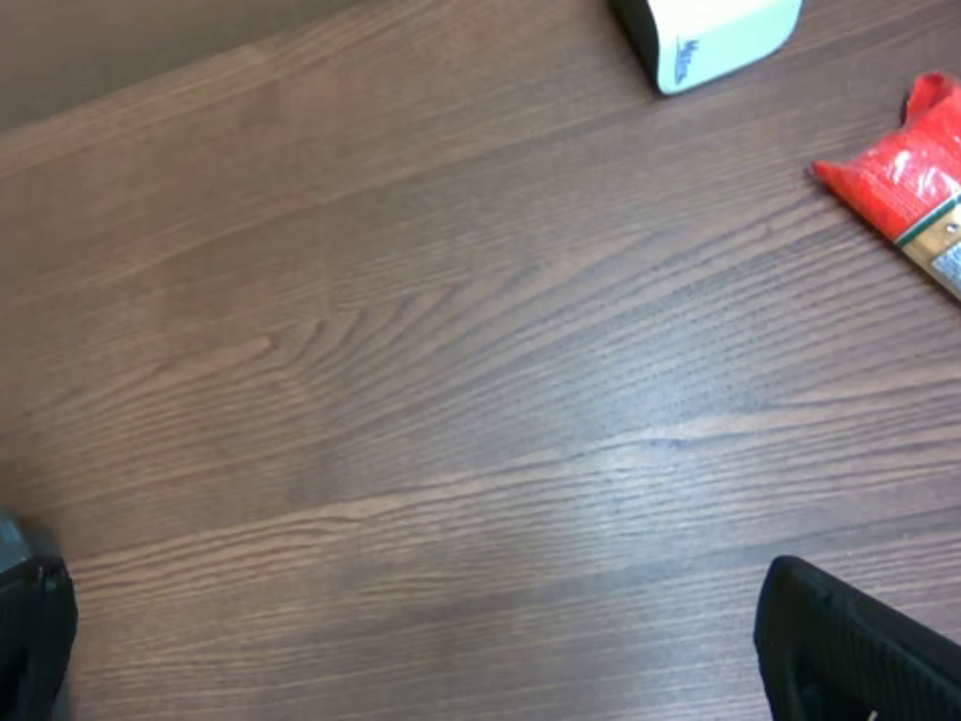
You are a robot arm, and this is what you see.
How far does the hand have to reach forward to get level with the white barcode scanner? Give it in inches.
Counting only the direction the gripper points, the white barcode scanner is ahead of the jaw tips by 14.5 in.
The white barcode scanner relative to the end effector axis, up/down, as seen from the wrist camera? Give it in inches.
The up/down offset of the white barcode scanner from the tool axis, in the end effector's frame, is 3.0 in up.
Should the hand be moved left or right to match up with the white barcode scanner?
Aligning the TCP with the white barcode scanner requires a shift to the right.
